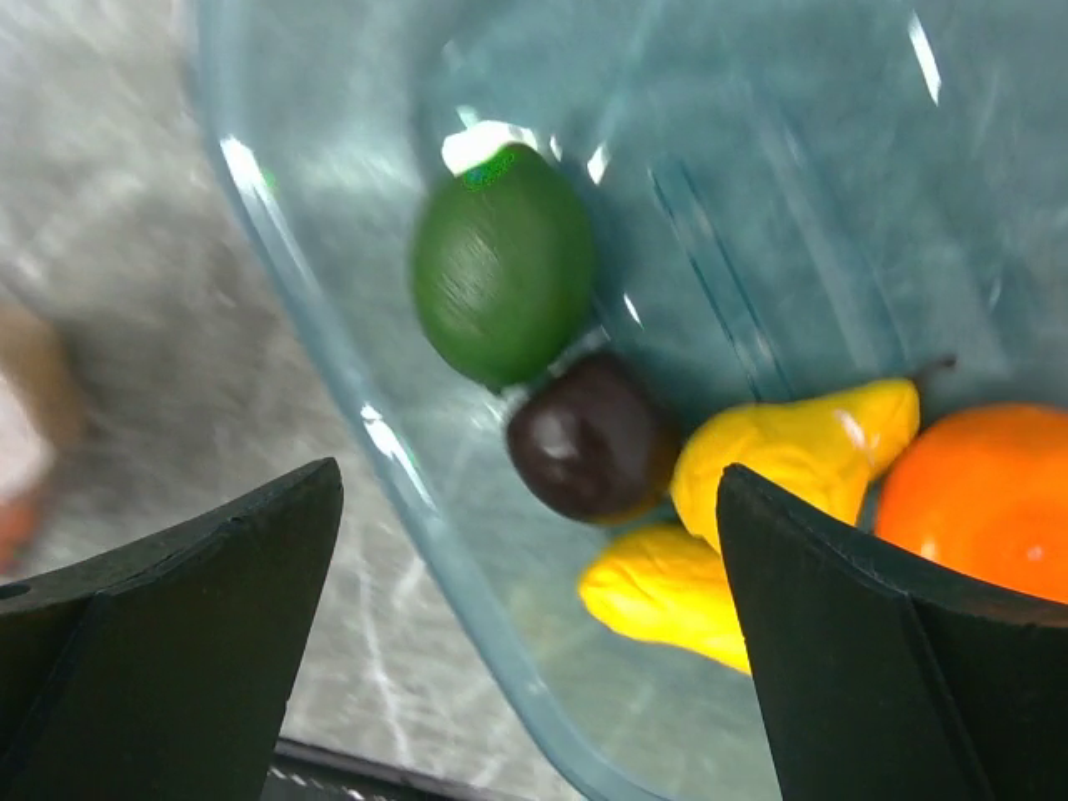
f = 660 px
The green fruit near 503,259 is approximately 7 cm in width.
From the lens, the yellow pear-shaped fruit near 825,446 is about 21 cm away.
